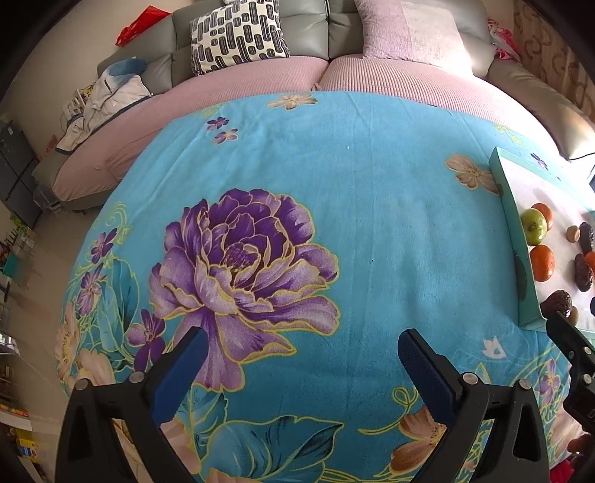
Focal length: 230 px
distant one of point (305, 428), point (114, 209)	point (114, 209)
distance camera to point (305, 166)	23.9 cm
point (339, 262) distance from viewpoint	17.7 cm
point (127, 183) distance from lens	27.7 cm
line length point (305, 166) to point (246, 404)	23.4 cm
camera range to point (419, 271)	16.4 cm
